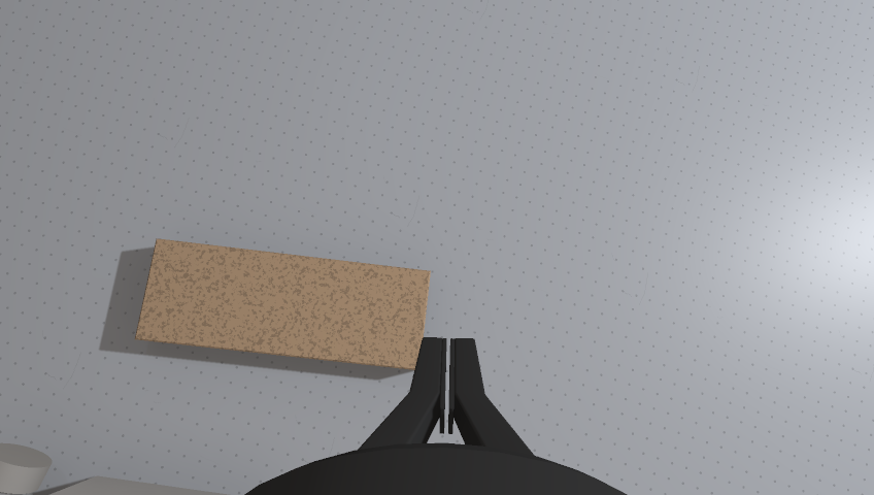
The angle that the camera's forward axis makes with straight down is 12°.
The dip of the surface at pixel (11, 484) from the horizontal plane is 38°.
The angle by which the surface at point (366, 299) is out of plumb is 90°.
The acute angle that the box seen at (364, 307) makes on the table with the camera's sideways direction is 6°.
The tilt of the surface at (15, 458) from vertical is 0°.
